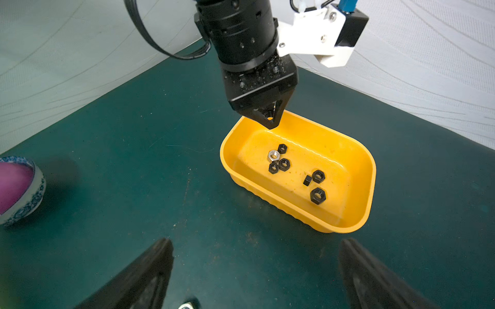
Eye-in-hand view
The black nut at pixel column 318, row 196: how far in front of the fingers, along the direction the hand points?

The along-axis distance from the fingertips to the black nut at pixel column 318, row 196 works out to 7.6 in.

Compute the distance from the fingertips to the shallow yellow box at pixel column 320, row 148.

The separation between the fingertips and the shallow yellow box measures 12.1 in.

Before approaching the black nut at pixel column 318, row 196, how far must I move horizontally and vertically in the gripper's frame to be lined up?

Aligning the claw with the black nut at pixel column 318, row 196 in the end effector's frame takes 4.7 in to the right and 5.0 in down.

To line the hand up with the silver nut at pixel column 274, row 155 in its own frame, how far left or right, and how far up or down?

To center the silver nut at pixel column 274, row 155 on the tool axis, the gripper moves 1.7 in to the right and 3.3 in down.

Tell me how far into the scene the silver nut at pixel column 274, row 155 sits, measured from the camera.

From the lens, the silver nut at pixel column 274, row 155 is about 14.5 in away.

